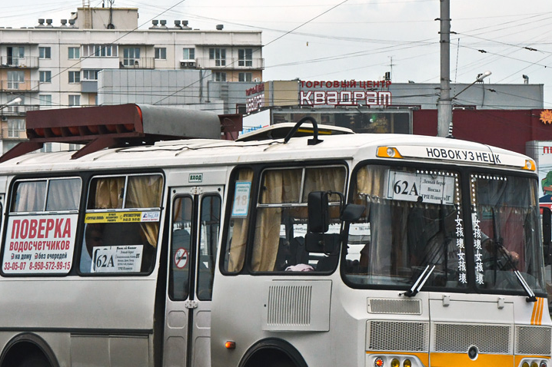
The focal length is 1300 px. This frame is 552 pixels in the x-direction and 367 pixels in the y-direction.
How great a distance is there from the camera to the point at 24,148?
15.4 meters

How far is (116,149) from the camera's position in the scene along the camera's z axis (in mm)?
14194

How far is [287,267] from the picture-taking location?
38.2ft

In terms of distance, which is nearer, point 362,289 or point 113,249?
point 362,289

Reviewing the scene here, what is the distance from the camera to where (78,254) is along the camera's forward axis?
13609 mm

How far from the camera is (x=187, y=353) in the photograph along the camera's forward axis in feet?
40.5

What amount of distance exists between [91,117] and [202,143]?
1.89 m

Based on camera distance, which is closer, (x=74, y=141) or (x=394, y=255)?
(x=394, y=255)

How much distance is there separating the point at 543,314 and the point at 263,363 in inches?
104

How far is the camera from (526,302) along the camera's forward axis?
11893 mm

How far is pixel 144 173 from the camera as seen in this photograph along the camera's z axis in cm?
1327

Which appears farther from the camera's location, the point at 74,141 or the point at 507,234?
the point at 74,141

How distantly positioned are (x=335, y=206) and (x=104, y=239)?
123 inches

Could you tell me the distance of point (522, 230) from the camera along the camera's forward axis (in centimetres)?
1228

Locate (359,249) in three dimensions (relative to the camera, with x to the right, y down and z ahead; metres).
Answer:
(0.72, 0.56, 11.19)

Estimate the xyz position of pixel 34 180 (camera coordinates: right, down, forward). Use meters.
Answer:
(-2.65, -0.04, 14.36)

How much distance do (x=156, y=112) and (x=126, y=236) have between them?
1775mm

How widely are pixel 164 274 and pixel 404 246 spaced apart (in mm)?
2649

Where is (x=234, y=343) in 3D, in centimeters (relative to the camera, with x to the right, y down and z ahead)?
(-37, 146, 1187)

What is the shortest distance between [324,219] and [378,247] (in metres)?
0.56

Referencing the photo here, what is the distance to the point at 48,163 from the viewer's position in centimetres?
1430
